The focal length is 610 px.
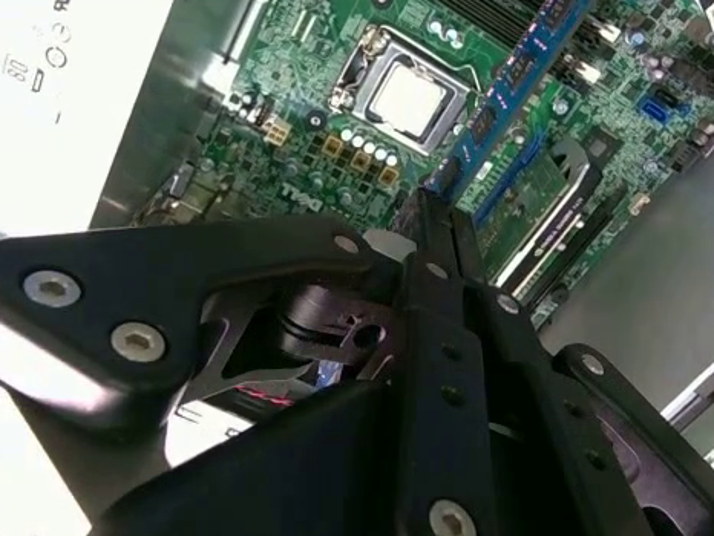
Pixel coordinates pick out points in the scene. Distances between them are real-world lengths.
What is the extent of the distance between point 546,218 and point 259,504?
0.825 ft

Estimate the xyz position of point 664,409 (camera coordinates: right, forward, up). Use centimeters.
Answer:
(13.7, 26.2, -6.3)

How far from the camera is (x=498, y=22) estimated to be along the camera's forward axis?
310 millimetres

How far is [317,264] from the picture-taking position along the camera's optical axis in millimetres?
109

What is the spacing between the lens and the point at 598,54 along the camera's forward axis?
0.300 meters

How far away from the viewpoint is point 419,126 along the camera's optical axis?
33.7cm

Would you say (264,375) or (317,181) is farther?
(317,181)

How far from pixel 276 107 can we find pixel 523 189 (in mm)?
144

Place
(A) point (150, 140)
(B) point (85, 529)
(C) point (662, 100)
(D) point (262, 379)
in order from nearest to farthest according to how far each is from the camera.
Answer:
(B) point (85, 529)
(D) point (262, 379)
(A) point (150, 140)
(C) point (662, 100)

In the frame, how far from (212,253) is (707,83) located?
0.922 ft

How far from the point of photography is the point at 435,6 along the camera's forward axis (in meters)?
0.311

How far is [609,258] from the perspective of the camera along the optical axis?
37.0cm

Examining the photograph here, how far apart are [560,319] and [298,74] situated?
223 millimetres

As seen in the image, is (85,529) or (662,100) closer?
(85,529)

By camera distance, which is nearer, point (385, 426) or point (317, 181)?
point (385, 426)

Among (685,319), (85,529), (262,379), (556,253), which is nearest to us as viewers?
(85,529)

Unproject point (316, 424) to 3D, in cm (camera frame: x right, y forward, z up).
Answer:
(-0.5, 7.8, -2.0)

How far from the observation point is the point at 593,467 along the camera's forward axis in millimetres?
81

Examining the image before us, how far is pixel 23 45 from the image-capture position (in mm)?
195

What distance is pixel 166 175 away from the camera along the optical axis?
343 millimetres

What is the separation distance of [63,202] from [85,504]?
0.591 feet

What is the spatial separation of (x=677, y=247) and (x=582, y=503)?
0.285m

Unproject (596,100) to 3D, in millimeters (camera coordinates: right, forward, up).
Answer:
(133, 328, 93)
